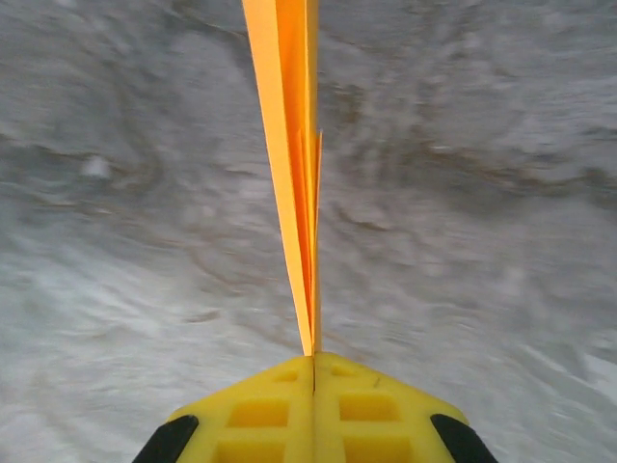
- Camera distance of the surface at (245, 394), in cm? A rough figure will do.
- 7 cm
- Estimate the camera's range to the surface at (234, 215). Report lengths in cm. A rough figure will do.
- 26 cm
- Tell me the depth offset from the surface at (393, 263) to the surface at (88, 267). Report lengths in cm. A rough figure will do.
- 4 cm
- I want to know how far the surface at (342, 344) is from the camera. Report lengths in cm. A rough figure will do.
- 23 cm
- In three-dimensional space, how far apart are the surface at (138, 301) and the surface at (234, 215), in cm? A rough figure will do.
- 9 cm
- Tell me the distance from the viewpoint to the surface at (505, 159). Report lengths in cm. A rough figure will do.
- 23 cm
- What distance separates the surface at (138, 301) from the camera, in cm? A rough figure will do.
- 26 cm
